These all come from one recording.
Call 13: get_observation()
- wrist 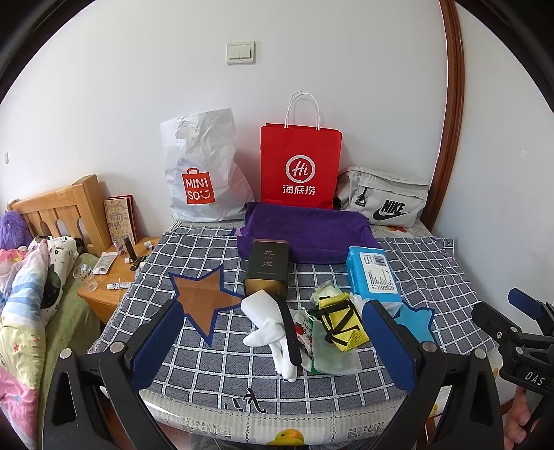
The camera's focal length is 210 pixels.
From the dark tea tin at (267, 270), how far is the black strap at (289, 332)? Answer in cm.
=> around 12.5 cm
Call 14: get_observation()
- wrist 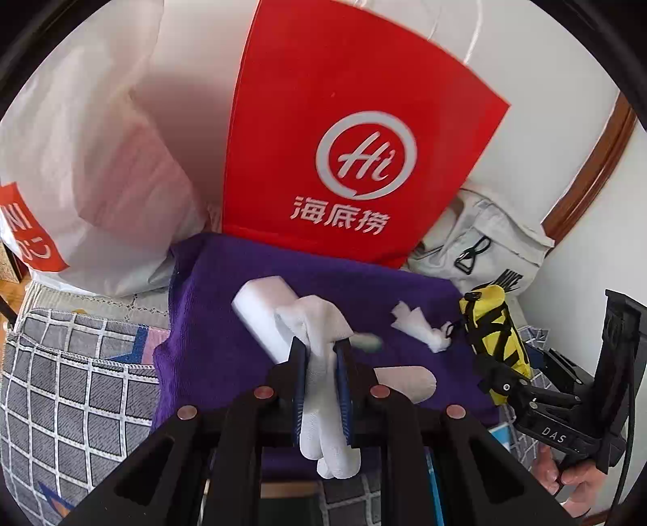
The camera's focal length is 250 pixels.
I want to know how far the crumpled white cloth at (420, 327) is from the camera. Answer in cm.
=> around 28.0 cm
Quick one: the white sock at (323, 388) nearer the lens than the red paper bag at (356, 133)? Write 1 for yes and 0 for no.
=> 1
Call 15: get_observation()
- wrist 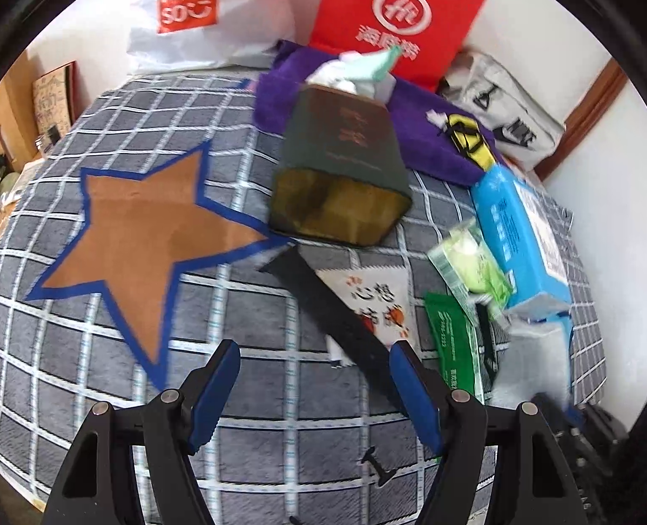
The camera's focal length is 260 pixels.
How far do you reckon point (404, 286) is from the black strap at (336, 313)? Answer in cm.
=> around 5.9 cm
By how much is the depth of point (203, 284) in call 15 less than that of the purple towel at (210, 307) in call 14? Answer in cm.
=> 6.1 cm
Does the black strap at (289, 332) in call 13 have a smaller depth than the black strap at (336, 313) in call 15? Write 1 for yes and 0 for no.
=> 0
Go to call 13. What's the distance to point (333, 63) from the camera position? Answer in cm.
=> around 48.1 cm
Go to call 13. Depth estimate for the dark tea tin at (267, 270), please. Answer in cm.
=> around 38.5 cm
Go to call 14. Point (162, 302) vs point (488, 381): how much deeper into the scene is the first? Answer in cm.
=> around 6.3 cm
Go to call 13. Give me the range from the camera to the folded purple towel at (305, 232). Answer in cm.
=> around 59.2 cm
